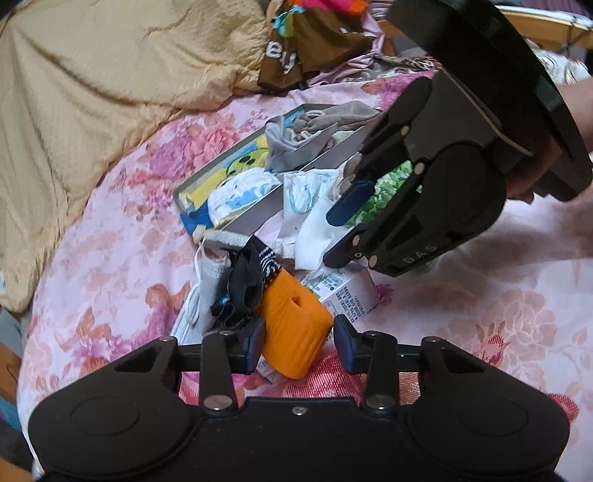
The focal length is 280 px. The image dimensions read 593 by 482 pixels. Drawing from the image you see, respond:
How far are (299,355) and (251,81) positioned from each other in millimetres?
724

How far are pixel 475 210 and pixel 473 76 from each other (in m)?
0.055

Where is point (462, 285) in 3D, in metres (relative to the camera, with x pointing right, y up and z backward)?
(0.124, -0.023, -0.186)

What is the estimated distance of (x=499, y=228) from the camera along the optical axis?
0.216m

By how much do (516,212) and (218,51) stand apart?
91.9 centimetres

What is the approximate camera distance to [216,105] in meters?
0.630

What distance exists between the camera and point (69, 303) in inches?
9.84

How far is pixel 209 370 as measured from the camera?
0.075 metres

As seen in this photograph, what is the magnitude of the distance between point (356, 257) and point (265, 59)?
2.251 feet

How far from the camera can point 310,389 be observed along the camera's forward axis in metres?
0.169

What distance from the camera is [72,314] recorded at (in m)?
0.232

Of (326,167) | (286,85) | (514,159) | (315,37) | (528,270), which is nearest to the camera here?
(514,159)

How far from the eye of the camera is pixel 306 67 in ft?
1.901

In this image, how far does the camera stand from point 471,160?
10.1 cm

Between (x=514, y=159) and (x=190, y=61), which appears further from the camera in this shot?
(x=190, y=61)

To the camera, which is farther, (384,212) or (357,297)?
(357,297)

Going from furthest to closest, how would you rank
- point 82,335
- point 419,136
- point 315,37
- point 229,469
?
1. point 315,37
2. point 82,335
3. point 419,136
4. point 229,469

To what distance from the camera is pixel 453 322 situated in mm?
170

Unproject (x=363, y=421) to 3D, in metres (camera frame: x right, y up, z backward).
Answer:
(0.014, -0.038, -0.054)

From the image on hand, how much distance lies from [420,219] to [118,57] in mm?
1056

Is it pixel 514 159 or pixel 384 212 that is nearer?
pixel 514 159

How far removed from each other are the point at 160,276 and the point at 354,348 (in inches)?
11.31

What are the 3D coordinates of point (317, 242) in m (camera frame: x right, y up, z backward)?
(0.013, 0.011, -0.220)
